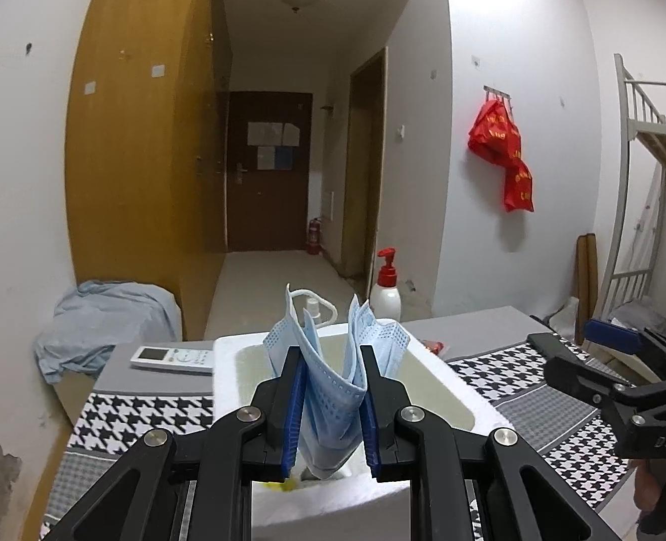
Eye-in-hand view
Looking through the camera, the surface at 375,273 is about 2.3 metres away.
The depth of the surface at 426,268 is 1.6 metres.
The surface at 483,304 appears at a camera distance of 1.7 metres.
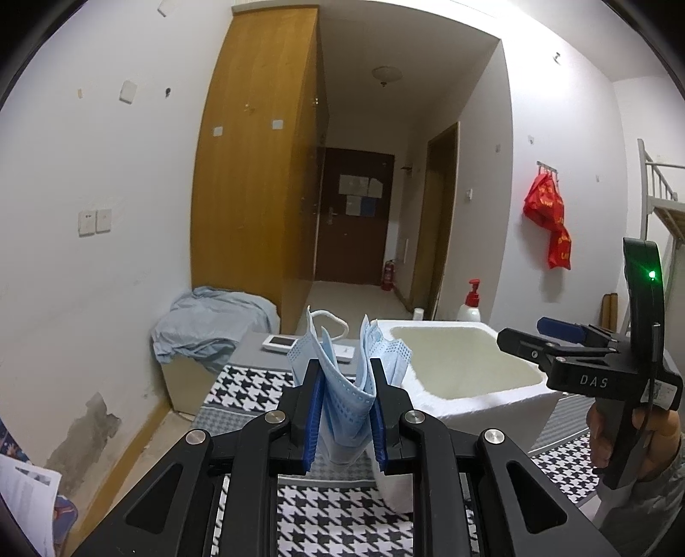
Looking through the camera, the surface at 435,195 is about 2.6 metres away.
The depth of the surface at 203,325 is 1.1 metres.
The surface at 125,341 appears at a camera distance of 0.8 metres.
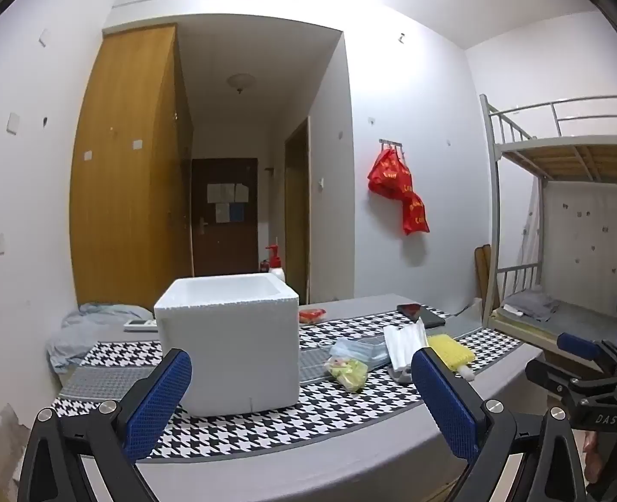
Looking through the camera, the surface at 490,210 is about 2.2 metres away.
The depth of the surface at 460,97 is 2.0 metres.
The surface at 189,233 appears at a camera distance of 3.7 metres.
